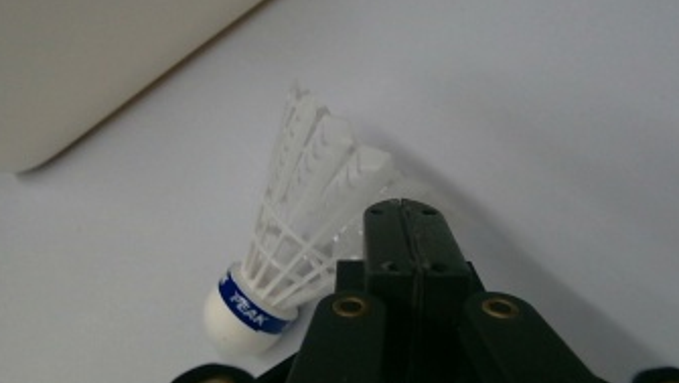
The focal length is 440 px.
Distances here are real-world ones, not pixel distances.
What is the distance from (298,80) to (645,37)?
14.4 cm

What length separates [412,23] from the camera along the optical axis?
8.27 inches

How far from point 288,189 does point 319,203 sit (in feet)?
0.06

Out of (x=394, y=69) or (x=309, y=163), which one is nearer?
(x=309, y=163)

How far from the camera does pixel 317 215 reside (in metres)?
0.14

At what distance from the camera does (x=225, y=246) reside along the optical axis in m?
0.17

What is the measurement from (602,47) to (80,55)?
231 mm

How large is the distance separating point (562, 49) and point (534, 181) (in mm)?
63

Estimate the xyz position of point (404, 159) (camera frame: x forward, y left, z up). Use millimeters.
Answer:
(168, -25, 12)

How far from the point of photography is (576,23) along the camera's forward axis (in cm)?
17.5

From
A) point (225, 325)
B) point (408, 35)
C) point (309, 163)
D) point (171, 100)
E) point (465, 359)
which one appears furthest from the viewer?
point (171, 100)

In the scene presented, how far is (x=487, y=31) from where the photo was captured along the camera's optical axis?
0.19 meters

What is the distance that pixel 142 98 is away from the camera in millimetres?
255

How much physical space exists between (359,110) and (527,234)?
89 mm

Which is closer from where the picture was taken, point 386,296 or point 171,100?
point 386,296

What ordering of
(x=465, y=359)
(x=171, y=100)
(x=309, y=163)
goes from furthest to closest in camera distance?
(x=171, y=100), (x=309, y=163), (x=465, y=359)

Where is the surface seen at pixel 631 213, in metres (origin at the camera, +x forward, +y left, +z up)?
(0.127, -0.087, -0.007)

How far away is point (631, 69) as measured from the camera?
15.4 cm

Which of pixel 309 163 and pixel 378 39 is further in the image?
pixel 378 39

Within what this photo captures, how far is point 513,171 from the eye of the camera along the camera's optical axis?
0.489ft

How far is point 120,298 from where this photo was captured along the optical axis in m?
0.18

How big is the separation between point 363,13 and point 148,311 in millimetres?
172

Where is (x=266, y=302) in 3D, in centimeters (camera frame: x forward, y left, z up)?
(12.8, 2.1, -3.2)
